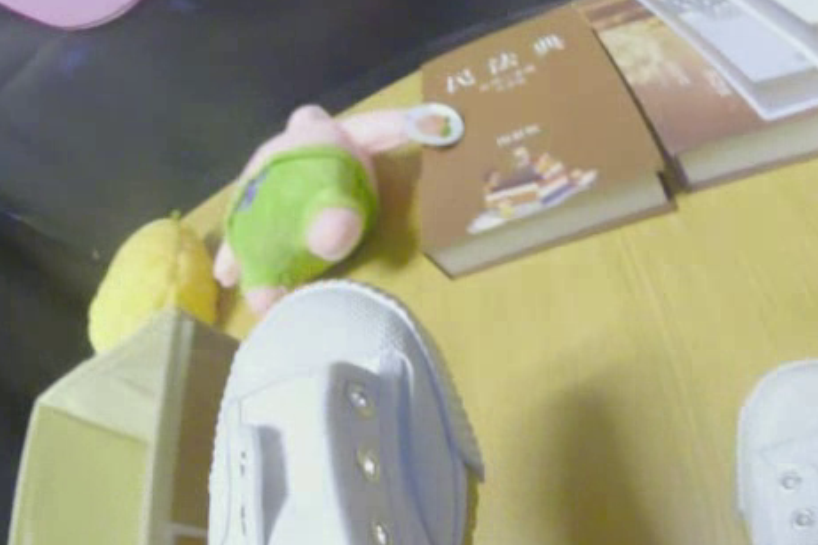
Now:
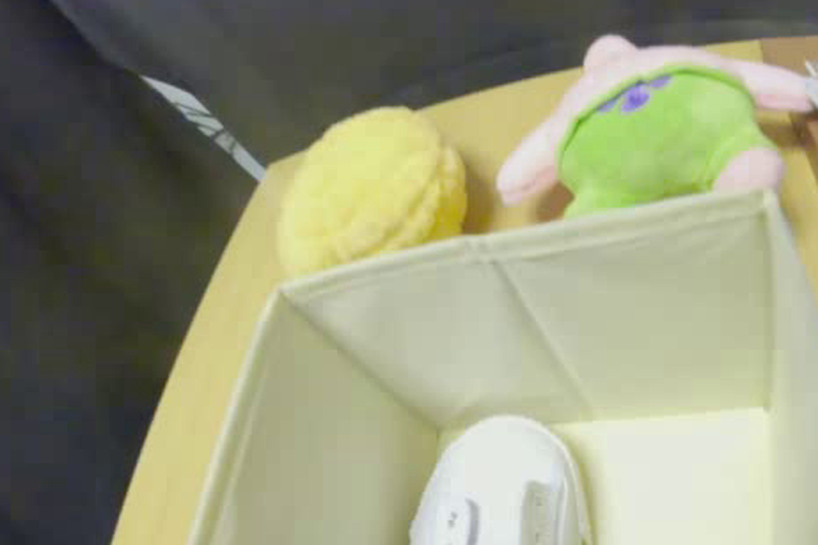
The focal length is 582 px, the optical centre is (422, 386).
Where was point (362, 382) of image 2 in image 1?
[116, 443]
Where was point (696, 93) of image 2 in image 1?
[285, 177]
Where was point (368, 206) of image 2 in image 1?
[133, 312]
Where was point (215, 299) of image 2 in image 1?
hidden
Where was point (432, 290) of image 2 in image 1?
[101, 388]
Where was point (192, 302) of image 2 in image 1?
hidden
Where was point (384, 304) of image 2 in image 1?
[89, 399]
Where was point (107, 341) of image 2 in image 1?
hidden
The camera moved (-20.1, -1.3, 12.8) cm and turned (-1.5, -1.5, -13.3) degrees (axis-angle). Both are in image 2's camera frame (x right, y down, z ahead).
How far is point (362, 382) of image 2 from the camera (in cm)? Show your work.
Match in image 1: (116, 443)
Lens distortion: too large to triangulate
Depth ≈ 28.4 cm
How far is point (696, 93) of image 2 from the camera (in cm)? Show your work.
Match in image 1: (285, 177)
Lens distortion: too large to triangulate
Depth ≈ 26.4 cm
